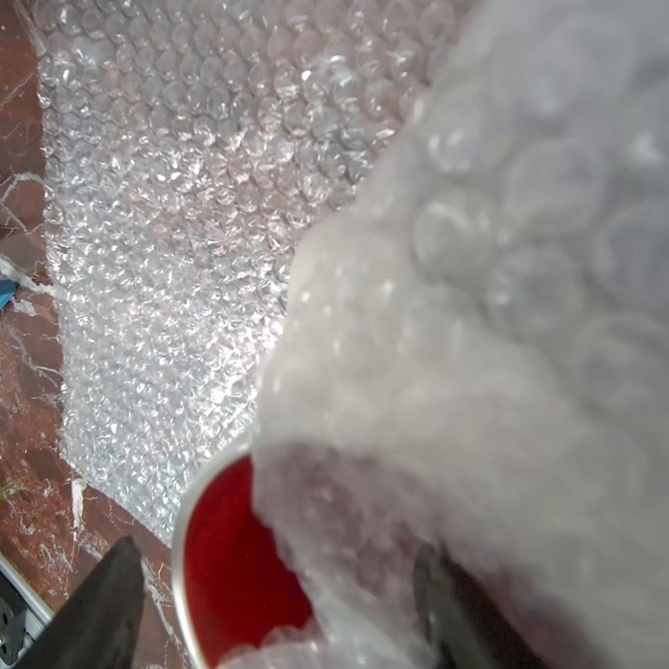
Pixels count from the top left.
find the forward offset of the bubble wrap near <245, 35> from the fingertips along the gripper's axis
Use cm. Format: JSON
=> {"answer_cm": 11.2}
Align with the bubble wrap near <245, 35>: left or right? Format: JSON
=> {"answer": "left"}
